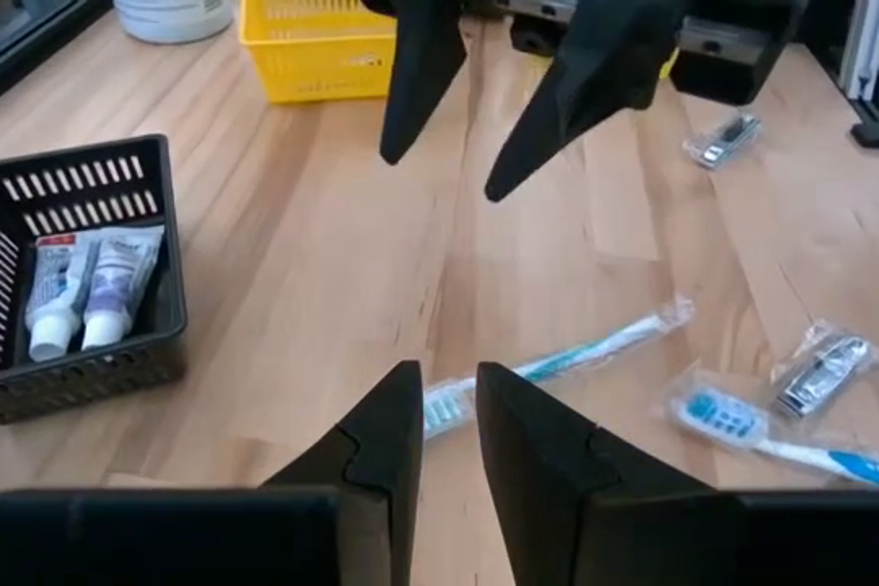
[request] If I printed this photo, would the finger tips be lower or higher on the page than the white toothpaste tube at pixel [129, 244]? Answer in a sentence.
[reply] In the photo, the finger tips appear lower than the white toothpaste tube at pixel [129, 244].
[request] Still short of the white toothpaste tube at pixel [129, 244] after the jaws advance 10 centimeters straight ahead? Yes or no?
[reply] yes
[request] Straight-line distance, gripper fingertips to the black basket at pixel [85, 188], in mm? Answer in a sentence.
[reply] Measured from the fingertips, the black basket at pixel [85, 188] is 299 millimeters away.
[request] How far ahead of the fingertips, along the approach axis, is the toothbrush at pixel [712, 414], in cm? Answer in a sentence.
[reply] To be level with the toothbrush at pixel [712, 414], the gripper must still advance 11.7 centimeters.
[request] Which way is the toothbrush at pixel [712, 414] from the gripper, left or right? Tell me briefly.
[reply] The toothbrush at pixel [712, 414] lies to the gripper's right.
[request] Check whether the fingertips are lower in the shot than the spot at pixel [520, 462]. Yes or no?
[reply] No.
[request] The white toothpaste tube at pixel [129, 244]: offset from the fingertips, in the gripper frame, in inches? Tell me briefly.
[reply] Go 6.8 inches left, 0.8 inches down and 8.0 inches forward.
